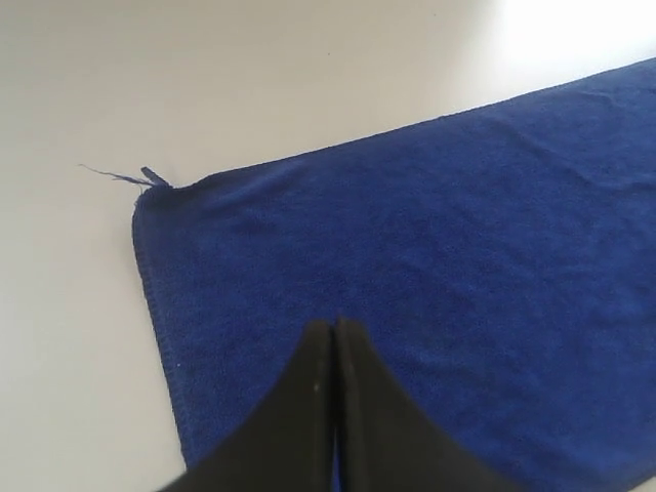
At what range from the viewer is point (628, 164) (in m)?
0.406

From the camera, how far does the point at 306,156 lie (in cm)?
38.5

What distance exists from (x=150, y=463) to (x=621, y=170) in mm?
389

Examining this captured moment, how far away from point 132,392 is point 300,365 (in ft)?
0.715

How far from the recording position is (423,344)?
0.306 metres

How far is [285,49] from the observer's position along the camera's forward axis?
460 mm

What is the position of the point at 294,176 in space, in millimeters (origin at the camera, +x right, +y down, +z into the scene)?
(-23, -34, 372)

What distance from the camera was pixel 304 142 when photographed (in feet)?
1.294

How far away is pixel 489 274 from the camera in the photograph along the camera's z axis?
0.339 meters

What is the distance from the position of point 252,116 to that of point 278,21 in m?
0.133

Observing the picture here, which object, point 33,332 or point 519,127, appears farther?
point 519,127

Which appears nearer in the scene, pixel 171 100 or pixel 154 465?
pixel 154 465

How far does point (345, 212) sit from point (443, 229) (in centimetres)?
7.0

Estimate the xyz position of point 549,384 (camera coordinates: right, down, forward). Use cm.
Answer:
(13.1, 9.5, 29.9)

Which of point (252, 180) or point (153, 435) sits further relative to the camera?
point (252, 180)

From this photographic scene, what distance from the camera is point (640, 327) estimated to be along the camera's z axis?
325 mm

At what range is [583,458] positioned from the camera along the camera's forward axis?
279mm

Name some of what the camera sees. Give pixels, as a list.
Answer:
- loose thread (114, 174)
